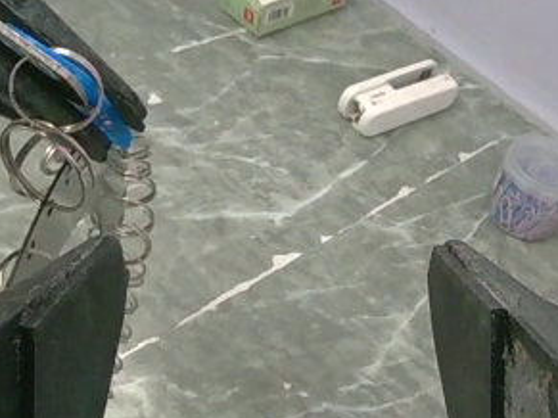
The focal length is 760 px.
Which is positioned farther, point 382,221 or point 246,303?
point 382,221

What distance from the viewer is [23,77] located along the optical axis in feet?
0.490

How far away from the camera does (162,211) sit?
51.6cm

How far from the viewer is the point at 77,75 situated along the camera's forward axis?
5.90 inches

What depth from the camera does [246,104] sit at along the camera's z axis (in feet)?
1.989

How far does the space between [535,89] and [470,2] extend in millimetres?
101

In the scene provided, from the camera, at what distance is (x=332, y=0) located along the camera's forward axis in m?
0.706

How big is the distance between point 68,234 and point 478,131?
1.701ft

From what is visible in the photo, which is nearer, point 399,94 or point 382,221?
point 382,221

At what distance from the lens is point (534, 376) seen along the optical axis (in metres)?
0.084

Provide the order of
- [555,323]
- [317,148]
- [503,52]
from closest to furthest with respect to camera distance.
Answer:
[555,323] < [317,148] < [503,52]

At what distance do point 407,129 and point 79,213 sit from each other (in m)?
0.480

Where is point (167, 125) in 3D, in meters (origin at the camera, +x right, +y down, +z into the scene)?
(-0.084, -0.064, 0.574)

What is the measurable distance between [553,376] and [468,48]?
67.5 cm

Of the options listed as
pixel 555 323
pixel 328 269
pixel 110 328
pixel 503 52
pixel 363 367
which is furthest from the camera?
pixel 503 52

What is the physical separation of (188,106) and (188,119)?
0.016m

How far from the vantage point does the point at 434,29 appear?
0.735 meters

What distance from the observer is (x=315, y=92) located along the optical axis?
631 millimetres

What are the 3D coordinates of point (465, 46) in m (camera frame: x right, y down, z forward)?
(0.180, -0.157, 0.715)

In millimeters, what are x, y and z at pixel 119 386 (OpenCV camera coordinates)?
(-88, 98, 428)

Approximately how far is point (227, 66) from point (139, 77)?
76 millimetres

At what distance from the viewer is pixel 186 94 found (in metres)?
0.602

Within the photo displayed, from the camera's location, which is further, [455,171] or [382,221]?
[455,171]
